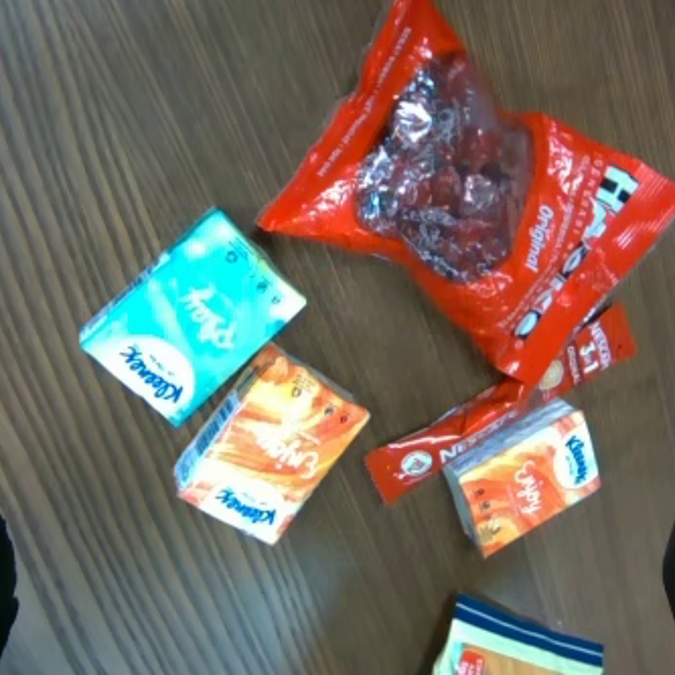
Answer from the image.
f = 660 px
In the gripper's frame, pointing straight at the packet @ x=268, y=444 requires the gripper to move down.
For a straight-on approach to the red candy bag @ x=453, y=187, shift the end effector 5 cm to the right and 0 cm up.
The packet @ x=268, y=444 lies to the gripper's left.
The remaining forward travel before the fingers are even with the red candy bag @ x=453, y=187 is 19 cm.
